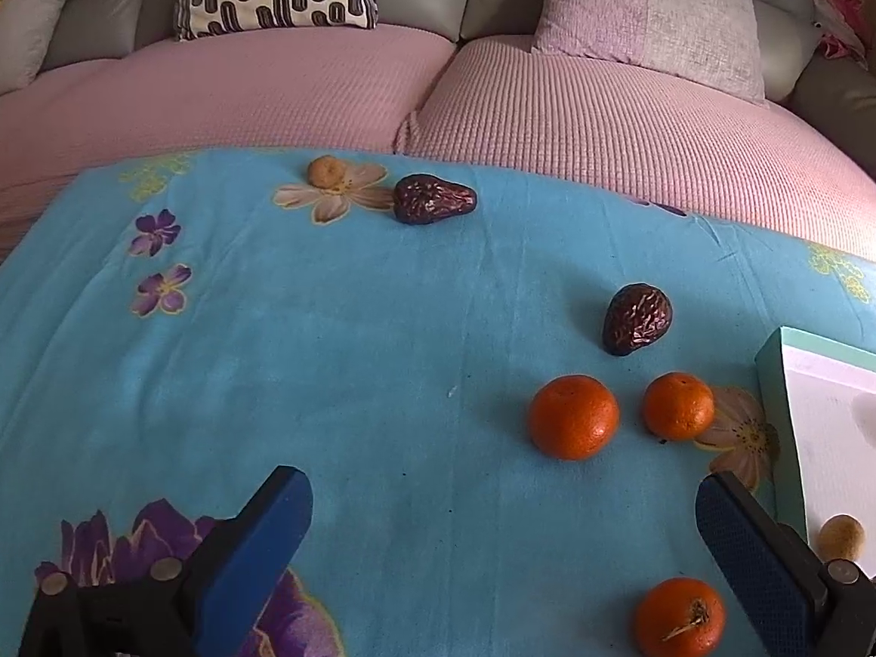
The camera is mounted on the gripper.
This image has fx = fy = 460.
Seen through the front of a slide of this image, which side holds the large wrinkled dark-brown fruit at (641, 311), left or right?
right

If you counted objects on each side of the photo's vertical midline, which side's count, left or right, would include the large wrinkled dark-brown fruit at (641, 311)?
right

